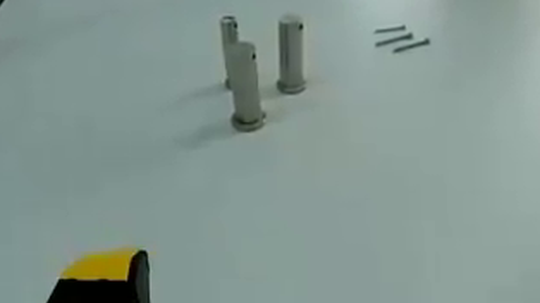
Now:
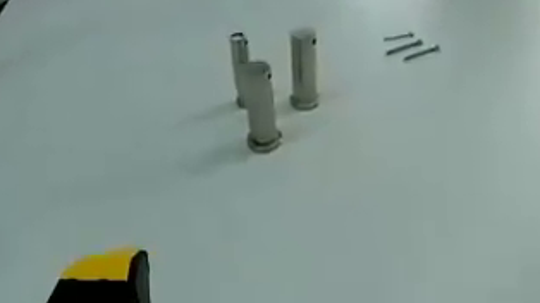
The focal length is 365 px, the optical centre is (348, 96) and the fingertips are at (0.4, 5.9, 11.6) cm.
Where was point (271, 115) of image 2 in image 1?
[256, 96]
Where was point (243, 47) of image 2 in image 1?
[232, 30]
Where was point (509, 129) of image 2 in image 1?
[498, 122]
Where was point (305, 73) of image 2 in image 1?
[291, 57]
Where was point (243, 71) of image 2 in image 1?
[231, 53]
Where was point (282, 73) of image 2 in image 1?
[270, 57]
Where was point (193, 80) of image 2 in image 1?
[186, 65]
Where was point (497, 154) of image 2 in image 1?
[483, 145]
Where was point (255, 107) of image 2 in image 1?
[240, 88]
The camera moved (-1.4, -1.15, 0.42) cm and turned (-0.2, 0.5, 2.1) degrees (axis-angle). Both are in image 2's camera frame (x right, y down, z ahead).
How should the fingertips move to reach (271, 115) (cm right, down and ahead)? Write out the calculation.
Same point in image 1: (256, 96)
Lens distortion: too large to triangulate
Depth ≈ 24.9 cm
Right of the camera = (x − centre x) × depth ÷ focal length = (271 − 348) × 24.9 ÷ 365 = -5.3 cm
Down from the camera = (y − centre y) × depth ÷ focal length = (115 − 96) × 24.9 ÷ 365 = 1.3 cm
From the fingertips = (right, down, depth) − fingertips = (-5.3, 1.3, 24.9) − (0.4, 5.9, 11.6) = (-5.7, -4.6, 13.3) cm
If I closed now, would that point be between the fingertips? no
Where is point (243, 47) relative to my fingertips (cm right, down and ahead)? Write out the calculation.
Same point in image 1: (232, 30)
Lens distortion: too large to triangulate
Depth ≈ 26.6 cm
Right of the camera ≈ -7.9 cm
Down from the camera ≈ -3.7 cm
From the fingertips = (right, down, depth) − fingertips = (-7.9, -3.7, 26.6) − (0.4, 5.9, 11.6) = (-8.3, -9.6, 15.0) cm
If I closed now, would that point be between the fingertips? no
